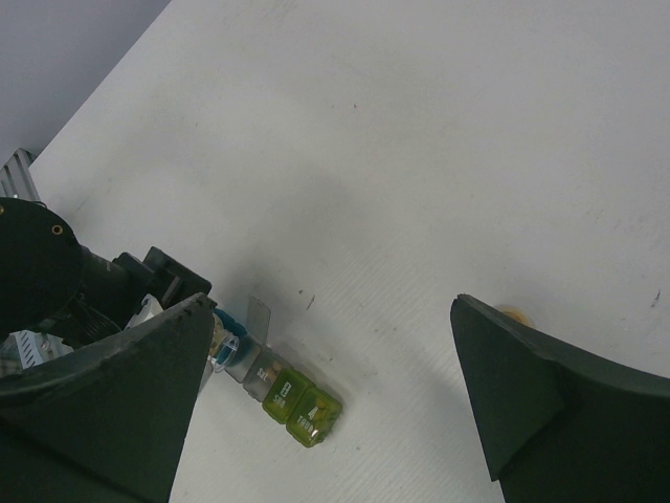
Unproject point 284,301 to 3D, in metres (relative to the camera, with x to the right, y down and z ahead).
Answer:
(-0.051, 0.045, 0.397)

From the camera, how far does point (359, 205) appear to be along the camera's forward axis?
396mm

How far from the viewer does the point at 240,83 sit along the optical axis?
1.762 ft

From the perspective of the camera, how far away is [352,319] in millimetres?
361

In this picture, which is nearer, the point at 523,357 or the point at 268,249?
the point at 523,357

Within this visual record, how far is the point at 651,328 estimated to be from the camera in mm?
268

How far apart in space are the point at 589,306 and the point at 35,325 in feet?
1.085

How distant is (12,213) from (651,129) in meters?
0.408

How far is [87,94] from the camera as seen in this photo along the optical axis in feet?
2.554

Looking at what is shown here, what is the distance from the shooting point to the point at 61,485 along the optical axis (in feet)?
0.230

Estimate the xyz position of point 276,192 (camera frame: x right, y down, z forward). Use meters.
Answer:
(-0.066, -0.068, 0.447)

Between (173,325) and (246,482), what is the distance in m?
0.302

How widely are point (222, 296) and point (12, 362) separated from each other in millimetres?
371

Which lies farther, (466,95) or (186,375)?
(466,95)

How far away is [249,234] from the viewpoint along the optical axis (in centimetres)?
44.4

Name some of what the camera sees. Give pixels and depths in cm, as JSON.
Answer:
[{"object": "table", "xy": [419, 105], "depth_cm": 40.5}]

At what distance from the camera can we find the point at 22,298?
0.171m

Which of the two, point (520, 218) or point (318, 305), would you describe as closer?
point (520, 218)
